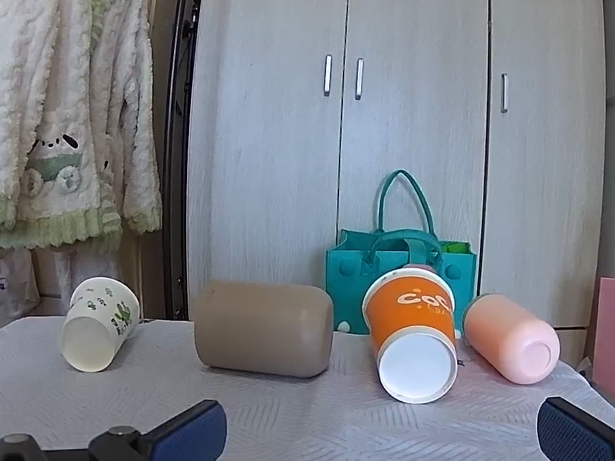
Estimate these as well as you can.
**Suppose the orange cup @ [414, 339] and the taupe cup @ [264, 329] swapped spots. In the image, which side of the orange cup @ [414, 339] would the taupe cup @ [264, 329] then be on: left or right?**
Right.

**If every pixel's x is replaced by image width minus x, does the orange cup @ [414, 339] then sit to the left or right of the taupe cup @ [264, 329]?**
Left.

